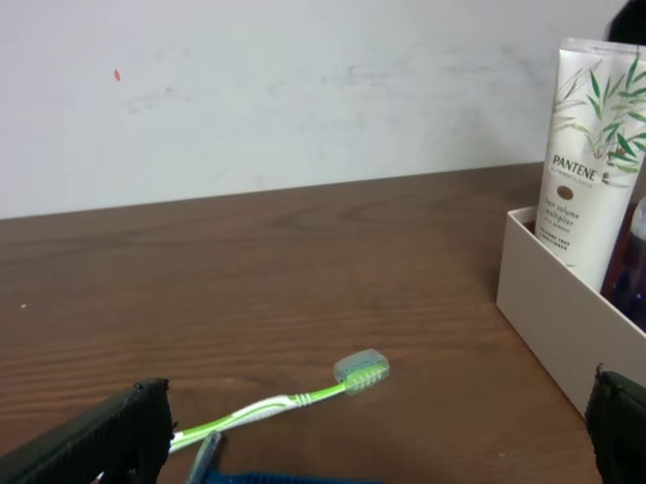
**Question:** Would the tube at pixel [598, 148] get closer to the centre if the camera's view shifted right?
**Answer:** Yes.

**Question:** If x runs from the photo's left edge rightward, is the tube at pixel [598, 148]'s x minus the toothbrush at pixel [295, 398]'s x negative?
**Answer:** No.

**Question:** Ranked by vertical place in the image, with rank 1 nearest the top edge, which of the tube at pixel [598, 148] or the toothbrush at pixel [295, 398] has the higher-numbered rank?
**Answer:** The toothbrush.

